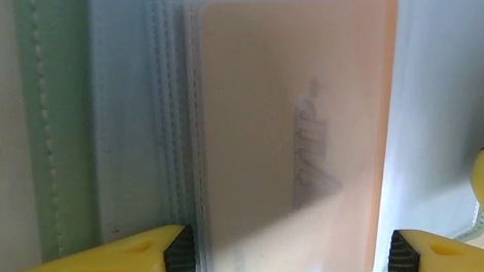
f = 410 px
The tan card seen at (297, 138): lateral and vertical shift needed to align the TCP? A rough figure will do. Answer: Shift it 0 centimeters to the right and 2 centimeters up.
